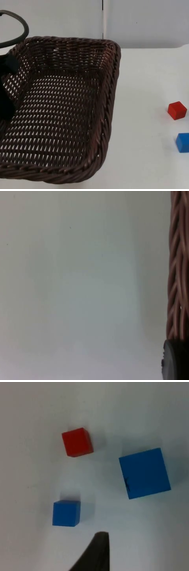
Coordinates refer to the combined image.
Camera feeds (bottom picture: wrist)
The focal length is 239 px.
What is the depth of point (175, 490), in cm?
31.3
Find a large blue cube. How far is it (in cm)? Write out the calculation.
Location: (144, 473)
Opposite edges: (139, 452), (150, 494)
Apparent size = sqrt((150 - 139)^2 + (494 - 452)^2) = 43 px
True size ≈ 5.0 cm
Depth = focal length * true size / apparent size = 239 * 5.0 / 43 = 27.8 cm
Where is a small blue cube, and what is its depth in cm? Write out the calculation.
Location: (66, 513)
Opposite edges: (52, 512), (80, 513)
Apparent size = sqrt((80 - 52)^2 + (513 - 512)^2) = 28 px
True size ≈ 3.5 cm
Depth = focal length * true size / apparent size = 239 * 3.5 / 28 = 29.9 cm
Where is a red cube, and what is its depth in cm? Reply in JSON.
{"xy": [77, 442], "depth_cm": 29.8}
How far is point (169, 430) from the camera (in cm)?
31.6
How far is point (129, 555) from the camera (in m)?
0.315
